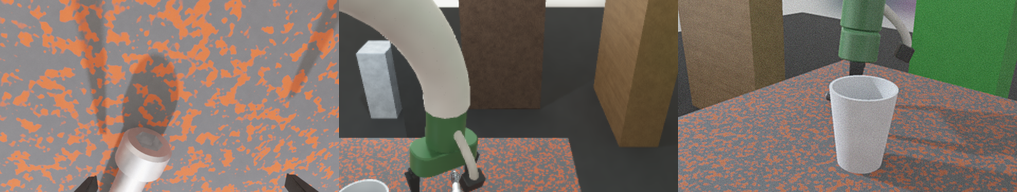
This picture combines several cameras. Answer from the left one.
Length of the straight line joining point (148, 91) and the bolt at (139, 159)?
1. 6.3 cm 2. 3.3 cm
2.
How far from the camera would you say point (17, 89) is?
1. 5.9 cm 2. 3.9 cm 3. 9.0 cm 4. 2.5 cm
3.
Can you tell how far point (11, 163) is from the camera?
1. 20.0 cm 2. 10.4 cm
2.
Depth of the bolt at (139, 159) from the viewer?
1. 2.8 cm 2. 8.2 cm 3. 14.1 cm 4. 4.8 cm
2.
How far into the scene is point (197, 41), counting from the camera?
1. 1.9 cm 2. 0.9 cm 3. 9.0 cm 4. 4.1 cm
3.
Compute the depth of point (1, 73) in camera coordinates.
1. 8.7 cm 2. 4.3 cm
1.
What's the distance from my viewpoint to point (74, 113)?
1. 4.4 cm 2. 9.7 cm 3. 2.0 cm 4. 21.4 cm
2.
